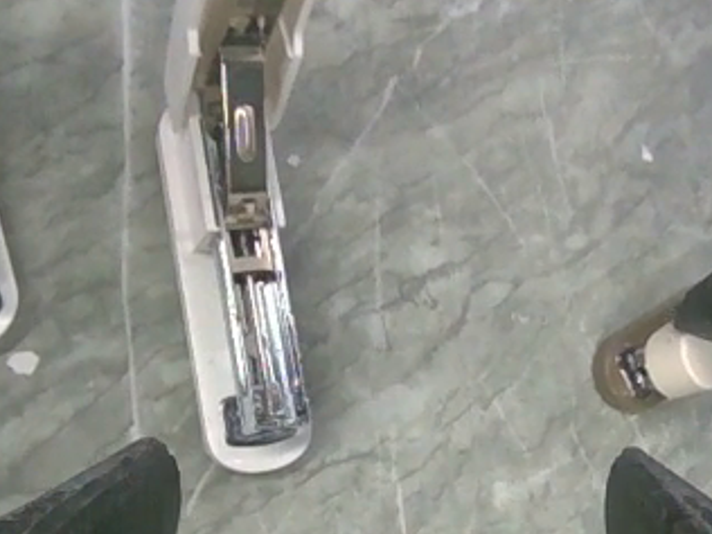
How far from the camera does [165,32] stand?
0.970 feet

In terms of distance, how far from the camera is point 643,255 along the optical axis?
341 mm

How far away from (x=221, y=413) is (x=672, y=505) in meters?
0.172

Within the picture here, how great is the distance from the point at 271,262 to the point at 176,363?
0.041 metres

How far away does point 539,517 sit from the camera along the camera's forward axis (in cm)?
30.1

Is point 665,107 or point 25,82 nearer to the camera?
point 25,82

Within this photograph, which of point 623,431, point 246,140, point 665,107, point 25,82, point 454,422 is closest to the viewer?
point 246,140

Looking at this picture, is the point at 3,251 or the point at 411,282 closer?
the point at 3,251

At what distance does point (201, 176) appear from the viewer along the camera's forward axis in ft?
0.854

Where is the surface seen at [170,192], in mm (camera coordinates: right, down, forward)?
(-50, -20, 275)

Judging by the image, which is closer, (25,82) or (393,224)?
(25,82)

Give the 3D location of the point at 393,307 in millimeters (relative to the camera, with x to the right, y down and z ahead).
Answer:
(12, 13, 301)

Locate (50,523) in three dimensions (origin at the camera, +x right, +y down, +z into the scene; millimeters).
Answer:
(-33, 28, 107)

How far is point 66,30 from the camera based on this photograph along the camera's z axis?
0.935 feet

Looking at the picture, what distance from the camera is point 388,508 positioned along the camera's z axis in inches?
11.19

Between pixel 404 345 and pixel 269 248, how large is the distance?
0.199 feet

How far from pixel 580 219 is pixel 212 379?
14.2 cm

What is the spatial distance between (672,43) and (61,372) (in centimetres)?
25.3

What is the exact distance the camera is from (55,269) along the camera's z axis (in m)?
0.267

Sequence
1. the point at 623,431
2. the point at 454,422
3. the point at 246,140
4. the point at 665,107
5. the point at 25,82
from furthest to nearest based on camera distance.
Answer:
the point at 665,107 > the point at 623,431 > the point at 454,422 > the point at 25,82 > the point at 246,140

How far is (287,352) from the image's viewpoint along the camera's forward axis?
0.849 feet

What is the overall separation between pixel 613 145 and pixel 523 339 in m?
0.084

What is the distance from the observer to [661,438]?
325mm
